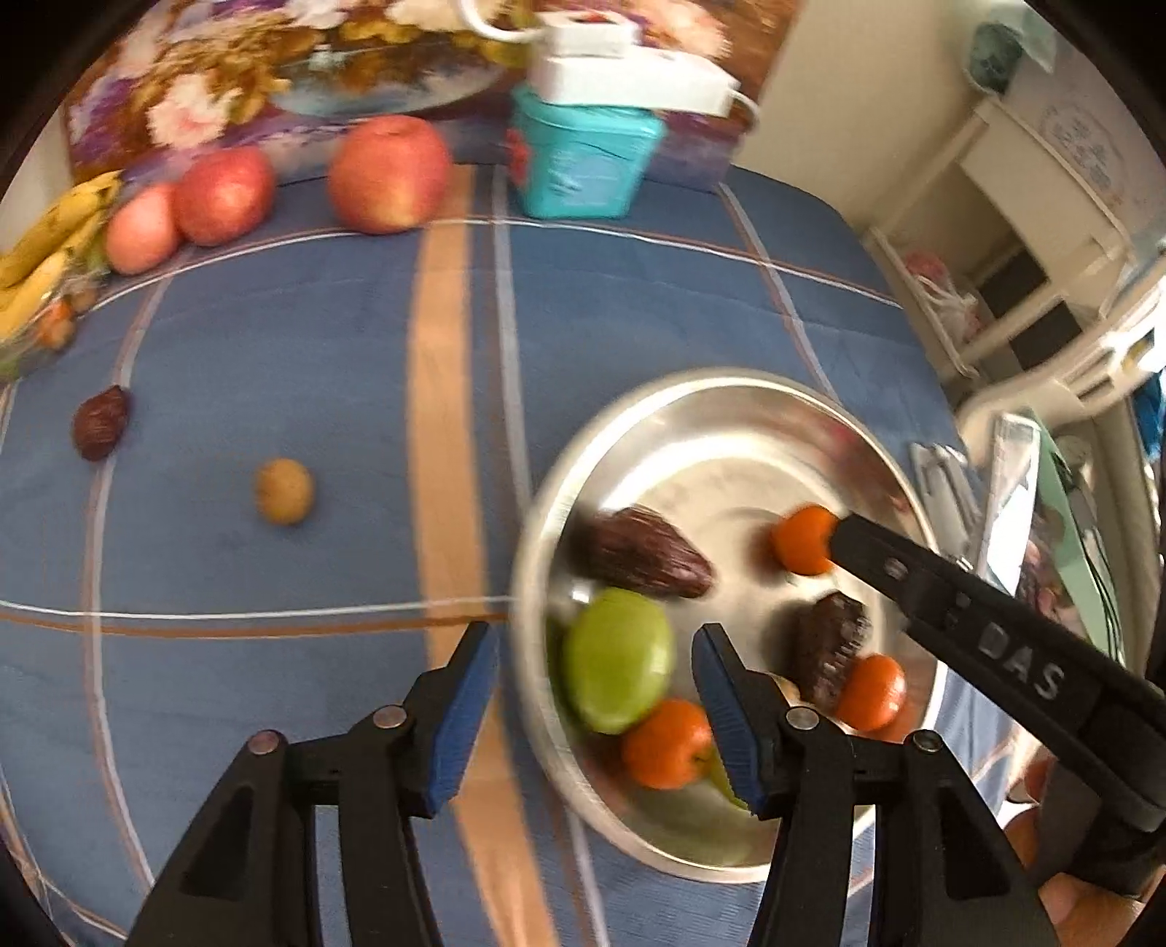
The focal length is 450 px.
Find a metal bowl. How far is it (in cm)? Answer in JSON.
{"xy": [722, 452], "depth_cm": 21.5}
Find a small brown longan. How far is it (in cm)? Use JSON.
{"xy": [285, 488], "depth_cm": 14.5}
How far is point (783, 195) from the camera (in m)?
0.348
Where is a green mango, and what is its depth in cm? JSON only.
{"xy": [621, 645], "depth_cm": 15.0}
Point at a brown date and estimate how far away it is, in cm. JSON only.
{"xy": [638, 551], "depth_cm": 16.5}
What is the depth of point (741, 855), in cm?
13.7
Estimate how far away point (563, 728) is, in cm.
13.8
